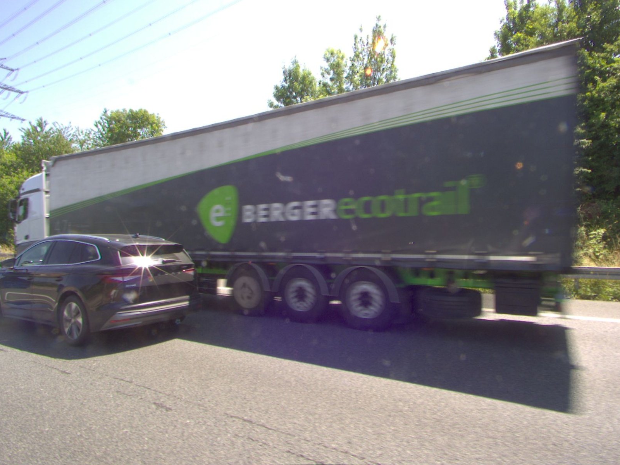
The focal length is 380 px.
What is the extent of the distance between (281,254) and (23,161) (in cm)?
4885

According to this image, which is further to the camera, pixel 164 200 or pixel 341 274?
pixel 164 200

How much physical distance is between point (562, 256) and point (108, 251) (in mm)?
6190

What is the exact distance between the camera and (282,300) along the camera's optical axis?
24.0ft

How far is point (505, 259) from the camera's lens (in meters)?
5.14

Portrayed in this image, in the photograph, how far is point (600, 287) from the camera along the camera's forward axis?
972cm

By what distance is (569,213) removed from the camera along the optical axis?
472 cm

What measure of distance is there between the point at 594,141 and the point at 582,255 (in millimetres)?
1364

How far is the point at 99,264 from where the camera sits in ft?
18.4

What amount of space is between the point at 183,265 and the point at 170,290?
0.43 meters

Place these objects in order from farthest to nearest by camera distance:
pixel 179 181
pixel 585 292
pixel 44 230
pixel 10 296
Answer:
pixel 44 230 > pixel 179 181 > pixel 10 296 > pixel 585 292

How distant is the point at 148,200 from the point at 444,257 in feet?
23.5

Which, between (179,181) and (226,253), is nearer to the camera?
(226,253)

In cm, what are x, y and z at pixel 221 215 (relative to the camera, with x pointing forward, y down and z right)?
(806, -35, -186)

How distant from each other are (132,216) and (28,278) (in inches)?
138

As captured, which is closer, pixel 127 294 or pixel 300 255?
pixel 127 294

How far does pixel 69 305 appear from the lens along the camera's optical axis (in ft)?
18.6

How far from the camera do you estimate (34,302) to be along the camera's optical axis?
6225mm

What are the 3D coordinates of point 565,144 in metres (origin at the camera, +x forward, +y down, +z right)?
(4.75, -1.07, 3.24)

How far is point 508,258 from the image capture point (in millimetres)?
5083

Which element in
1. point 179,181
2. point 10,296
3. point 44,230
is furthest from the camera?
point 44,230

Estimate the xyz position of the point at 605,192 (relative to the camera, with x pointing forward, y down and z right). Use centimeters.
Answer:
(468, -48, 371)

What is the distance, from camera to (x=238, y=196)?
7.82 metres
